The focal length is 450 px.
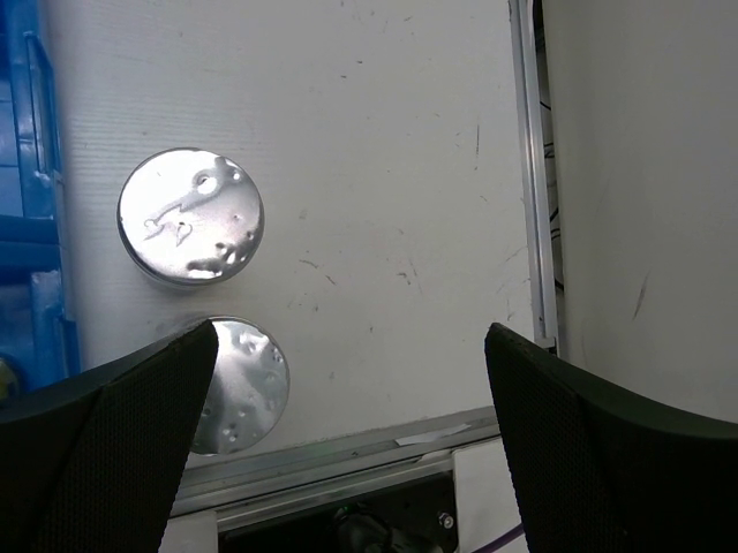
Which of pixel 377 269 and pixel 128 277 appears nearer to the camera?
pixel 128 277

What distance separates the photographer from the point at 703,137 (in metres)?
0.40

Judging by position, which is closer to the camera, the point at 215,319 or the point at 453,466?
the point at 215,319

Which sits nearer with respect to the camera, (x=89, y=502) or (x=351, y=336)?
(x=89, y=502)

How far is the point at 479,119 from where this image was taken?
43.5 centimetres

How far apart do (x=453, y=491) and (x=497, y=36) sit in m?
0.44

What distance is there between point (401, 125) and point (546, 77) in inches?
10.50

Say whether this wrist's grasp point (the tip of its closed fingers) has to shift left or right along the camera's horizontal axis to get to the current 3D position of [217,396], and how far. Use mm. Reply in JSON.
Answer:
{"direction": "left", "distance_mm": 55}

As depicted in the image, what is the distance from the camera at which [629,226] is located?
1.529 ft

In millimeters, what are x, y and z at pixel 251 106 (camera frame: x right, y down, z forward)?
(-90, -136, 344)

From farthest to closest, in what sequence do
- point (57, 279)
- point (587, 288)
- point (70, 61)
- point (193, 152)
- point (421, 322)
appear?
point (587, 288), point (421, 322), point (70, 61), point (57, 279), point (193, 152)

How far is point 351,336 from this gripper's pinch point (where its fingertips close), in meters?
0.22

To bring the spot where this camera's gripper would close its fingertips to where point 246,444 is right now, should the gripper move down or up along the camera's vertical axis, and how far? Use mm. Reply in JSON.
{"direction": "down", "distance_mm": 50}

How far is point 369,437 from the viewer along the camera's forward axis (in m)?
0.38

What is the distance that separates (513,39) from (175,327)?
0.44 m

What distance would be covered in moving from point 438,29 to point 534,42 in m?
0.18

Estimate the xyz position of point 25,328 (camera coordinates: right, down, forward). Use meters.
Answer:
(-0.212, 0.028, 0.276)

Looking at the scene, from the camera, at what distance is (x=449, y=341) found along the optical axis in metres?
0.41

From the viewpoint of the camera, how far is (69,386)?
0.09 m

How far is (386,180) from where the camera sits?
0.39m

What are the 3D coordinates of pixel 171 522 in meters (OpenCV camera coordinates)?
(-0.136, 0.164, 0.306)

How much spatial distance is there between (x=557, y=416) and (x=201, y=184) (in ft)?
0.52

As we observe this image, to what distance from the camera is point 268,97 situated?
13.76 inches

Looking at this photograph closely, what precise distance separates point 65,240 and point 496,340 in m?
0.25

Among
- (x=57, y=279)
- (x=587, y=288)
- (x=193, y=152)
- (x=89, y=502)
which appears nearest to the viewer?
(x=89, y=502)

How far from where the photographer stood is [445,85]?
1.379ft

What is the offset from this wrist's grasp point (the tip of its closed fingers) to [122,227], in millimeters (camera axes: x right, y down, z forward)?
(-89, -38, 25)
